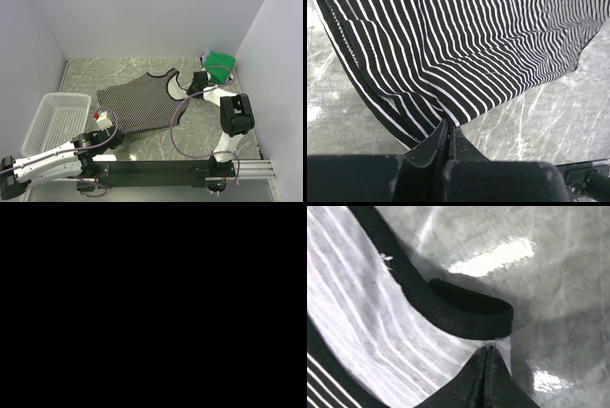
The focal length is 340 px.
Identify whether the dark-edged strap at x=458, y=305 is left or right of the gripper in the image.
left
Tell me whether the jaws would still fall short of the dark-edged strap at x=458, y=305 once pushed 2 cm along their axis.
yep
